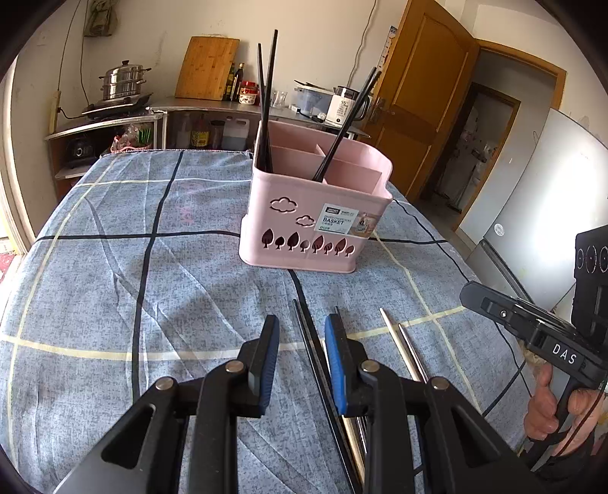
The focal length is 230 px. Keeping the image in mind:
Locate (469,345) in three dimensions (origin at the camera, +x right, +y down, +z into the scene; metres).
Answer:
(0.235, 0.117, 0.246)

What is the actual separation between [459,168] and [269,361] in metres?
4.057

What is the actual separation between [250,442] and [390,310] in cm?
20.7

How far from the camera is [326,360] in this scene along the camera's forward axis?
0.194 m

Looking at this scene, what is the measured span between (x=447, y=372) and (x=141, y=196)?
478 mm

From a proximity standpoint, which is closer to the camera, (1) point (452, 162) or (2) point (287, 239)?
(2) point (287, 239)

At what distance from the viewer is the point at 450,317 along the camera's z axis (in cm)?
27.4

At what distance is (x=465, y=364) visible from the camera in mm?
222

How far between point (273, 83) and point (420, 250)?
56.39 inches

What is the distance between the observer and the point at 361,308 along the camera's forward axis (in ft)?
0.830

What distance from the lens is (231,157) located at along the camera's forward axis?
461mm

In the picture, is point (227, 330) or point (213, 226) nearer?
point (227, 330)

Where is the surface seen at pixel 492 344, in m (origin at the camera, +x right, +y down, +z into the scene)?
(0.299, 0.130, 0.256)

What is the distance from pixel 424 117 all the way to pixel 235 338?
1.790m

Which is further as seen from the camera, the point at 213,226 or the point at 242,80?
the point at 242,80

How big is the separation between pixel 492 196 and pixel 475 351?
277.1cm

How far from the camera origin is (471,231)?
91.15 inches

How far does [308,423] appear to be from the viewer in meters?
0.150

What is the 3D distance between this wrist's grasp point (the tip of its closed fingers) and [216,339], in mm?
93

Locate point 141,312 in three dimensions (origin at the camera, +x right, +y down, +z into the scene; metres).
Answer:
(-0.143, 0.046, 0.172)

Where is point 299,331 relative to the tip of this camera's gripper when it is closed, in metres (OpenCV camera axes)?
(-0.001, 0.031, 0.080)

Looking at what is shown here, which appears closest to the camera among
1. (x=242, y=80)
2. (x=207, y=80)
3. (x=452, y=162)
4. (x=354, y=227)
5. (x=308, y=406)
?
(x=308, y=406)

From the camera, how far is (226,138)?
125.8 cm

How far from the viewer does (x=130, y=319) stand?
16.3 centimetres

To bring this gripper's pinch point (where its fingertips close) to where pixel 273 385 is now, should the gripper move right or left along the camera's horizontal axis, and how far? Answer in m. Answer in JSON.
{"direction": "left", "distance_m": 0.021}

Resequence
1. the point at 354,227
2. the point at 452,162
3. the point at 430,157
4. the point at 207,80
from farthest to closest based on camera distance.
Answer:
the point at 452,162
the point at 430,157
the point at 207,80
the point at 354,227

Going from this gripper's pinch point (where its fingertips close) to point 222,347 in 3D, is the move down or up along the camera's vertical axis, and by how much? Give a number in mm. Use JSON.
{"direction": "down", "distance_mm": 37}
